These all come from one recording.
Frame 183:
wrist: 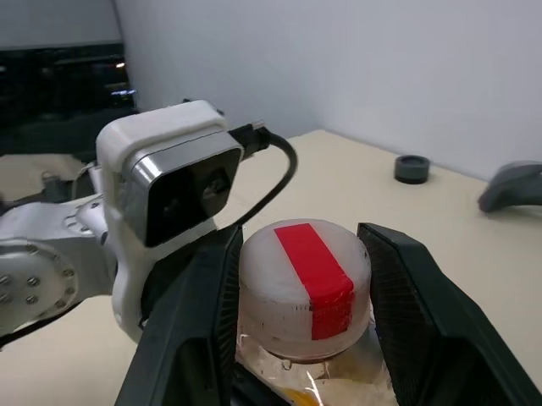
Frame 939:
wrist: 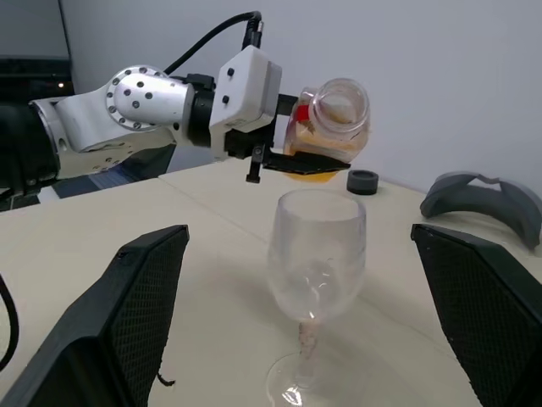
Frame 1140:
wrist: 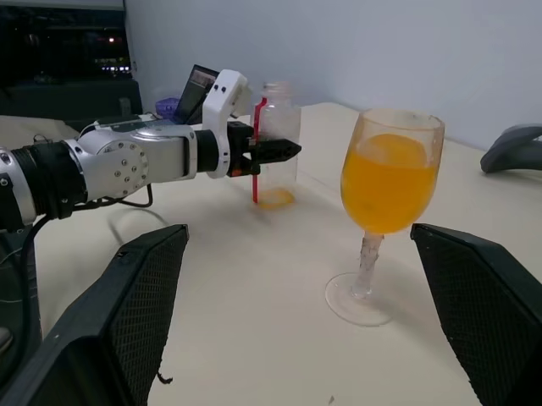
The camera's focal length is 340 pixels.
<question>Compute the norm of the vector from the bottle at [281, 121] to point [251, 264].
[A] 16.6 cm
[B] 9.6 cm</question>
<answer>[A]</answer>
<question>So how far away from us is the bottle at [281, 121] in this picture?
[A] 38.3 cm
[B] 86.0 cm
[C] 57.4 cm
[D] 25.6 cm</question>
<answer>[A]</answer>
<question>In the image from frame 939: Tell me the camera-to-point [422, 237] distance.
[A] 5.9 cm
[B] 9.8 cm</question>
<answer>[B]</answer>
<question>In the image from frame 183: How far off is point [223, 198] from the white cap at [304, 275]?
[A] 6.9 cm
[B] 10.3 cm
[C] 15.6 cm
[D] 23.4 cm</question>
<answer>[A]</answer>
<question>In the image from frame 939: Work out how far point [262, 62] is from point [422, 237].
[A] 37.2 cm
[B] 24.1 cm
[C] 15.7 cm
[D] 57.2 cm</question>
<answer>[C]</answer>
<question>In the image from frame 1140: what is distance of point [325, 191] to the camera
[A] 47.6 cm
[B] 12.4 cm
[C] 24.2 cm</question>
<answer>[A]</answer>
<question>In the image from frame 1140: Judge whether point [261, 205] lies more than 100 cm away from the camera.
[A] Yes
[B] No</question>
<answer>[B]</answer>
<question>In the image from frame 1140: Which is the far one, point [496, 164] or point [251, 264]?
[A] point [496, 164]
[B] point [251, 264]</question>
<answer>[A]</answer>
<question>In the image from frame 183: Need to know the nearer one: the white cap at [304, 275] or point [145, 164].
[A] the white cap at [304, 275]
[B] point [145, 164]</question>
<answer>[A]</answer>
